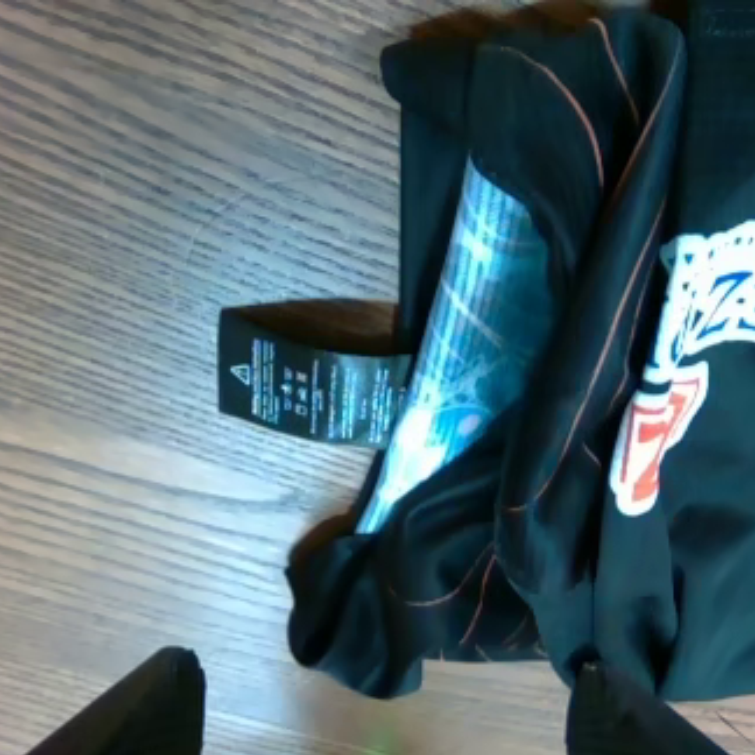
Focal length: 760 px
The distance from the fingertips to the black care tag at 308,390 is 0.093 m.
